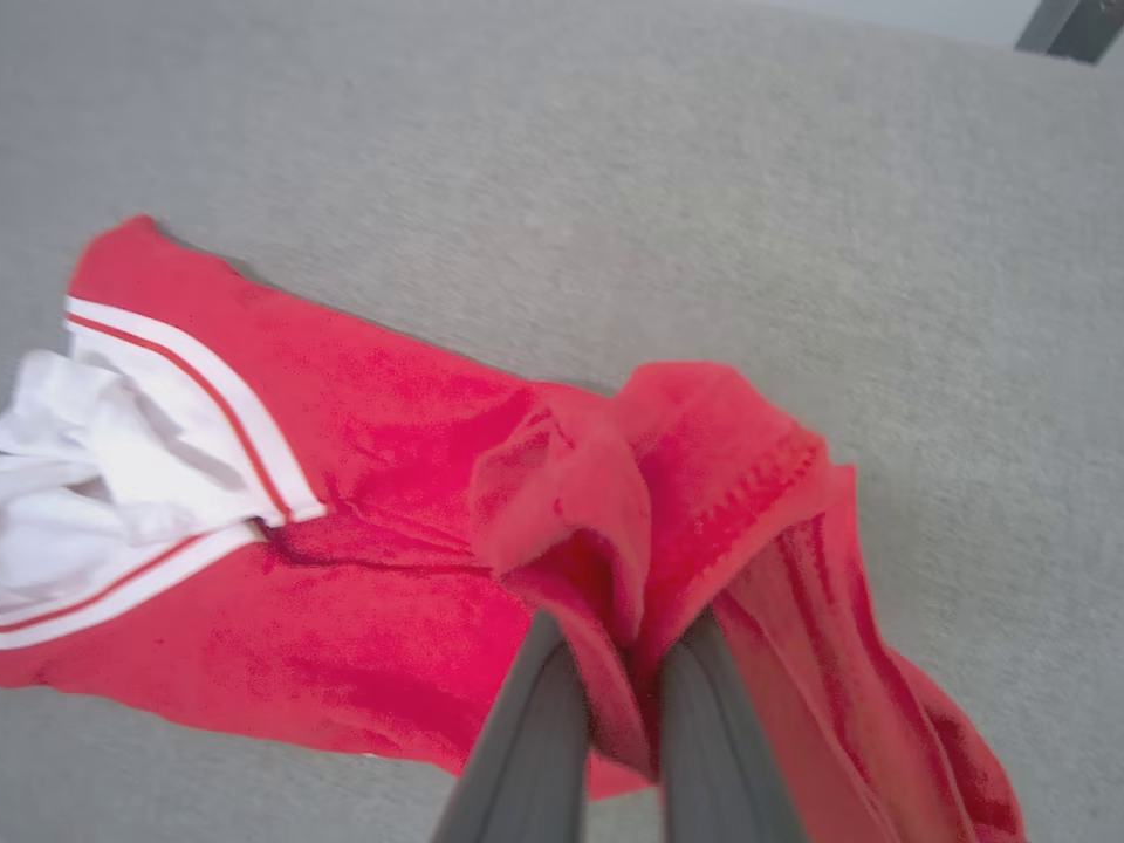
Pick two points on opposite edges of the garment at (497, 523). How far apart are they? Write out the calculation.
Physical size ≈ 14.1 cm
Edges: (450, 771), (525, 381)
Apparent size = sqrt((525 - 450)^2 + (771 - 381)^2) = 397 px
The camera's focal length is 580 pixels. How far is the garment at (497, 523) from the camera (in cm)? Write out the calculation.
Distance from the camera = focal length * physical size / apparent size = 580 * 14.1 / 397 = 20.6 cm
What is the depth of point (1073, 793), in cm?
18.7
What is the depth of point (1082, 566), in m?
0.20
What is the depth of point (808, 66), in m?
0.28
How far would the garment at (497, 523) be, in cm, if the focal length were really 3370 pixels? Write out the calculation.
Distance from the camera = focal length * physical size / apparent size = 3370 * 14.1 / 397 = 119.7 cm
